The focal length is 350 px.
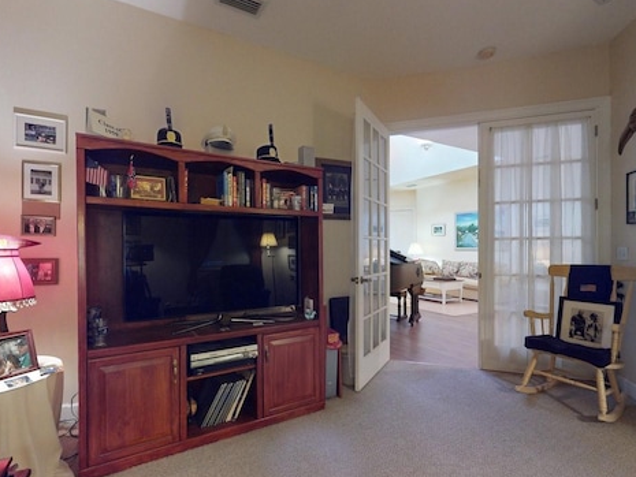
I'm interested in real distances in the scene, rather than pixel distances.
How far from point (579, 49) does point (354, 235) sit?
2.53m

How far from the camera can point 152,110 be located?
8.46 ft

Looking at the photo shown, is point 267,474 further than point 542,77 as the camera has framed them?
No

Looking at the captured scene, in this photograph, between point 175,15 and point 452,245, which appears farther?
point 452,245

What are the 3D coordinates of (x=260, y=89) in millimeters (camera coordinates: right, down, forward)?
(-486, -1252, 2986)

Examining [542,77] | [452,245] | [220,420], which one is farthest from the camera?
[452,245]

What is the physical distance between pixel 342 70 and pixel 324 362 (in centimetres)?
266

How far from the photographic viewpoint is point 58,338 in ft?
7.49

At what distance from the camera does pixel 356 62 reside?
3249 millimetres

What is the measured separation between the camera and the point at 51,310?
2270mm

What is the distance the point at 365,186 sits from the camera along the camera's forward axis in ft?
9.74

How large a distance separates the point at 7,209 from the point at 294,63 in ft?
7.91

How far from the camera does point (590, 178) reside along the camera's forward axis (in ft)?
9.99

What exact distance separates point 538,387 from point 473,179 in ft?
22.4

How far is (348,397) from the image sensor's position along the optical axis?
2.72 metres

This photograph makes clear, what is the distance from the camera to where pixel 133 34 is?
2.53 meters

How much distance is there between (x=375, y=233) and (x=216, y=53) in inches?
77.5

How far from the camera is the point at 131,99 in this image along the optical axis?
2.51 m

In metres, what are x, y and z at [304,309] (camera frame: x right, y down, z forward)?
(-0.10, 0.54, 2.62)

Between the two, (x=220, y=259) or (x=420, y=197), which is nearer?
(x=220, y=259)

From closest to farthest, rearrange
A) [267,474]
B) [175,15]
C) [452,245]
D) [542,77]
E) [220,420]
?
[267,474]
[220,420]
[175,15]
[542,77]
[452,245]

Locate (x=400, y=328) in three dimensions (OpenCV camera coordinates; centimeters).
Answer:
(118, 132, 501)

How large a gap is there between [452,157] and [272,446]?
6.81 metres
